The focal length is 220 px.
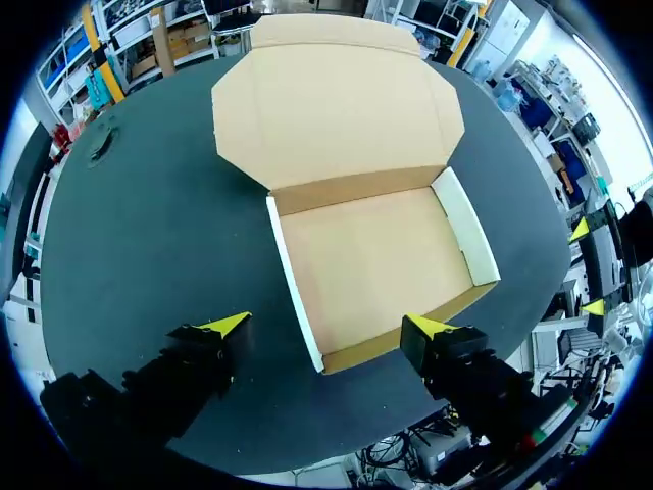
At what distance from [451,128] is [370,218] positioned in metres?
0.143

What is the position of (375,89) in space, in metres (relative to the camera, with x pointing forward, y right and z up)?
(0.160, 0.044, 0.138)

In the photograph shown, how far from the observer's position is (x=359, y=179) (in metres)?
0.184

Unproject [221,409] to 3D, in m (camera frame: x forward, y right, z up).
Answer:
(0.134, -0.099, -0.158)

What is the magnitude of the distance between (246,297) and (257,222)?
0.071 m

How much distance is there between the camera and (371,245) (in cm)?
20.2

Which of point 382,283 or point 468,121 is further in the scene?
point 468,121

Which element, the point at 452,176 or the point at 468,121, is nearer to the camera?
the point at 452,176

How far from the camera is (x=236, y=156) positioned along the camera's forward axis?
14.4cm

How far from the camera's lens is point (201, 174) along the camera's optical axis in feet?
0.672

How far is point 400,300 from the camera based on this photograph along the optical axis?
0.618ft

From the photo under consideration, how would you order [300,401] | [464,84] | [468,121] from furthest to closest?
[464,84], [468,121], [300,401]

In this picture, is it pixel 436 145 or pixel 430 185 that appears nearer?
pixel 436 145

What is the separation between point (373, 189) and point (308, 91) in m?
0.112

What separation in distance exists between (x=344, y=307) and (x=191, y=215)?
0.176 metres

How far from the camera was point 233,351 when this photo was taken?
0.262ft

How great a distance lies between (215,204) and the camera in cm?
19.6

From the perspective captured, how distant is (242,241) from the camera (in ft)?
0.618

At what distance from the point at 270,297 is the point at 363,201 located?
12.9cm

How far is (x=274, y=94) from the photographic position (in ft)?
0.454

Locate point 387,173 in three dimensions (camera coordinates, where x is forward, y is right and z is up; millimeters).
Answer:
(188, 54, 61)

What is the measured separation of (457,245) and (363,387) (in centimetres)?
18.1

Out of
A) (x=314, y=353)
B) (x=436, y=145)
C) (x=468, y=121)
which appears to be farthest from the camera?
(x=468, y=121)
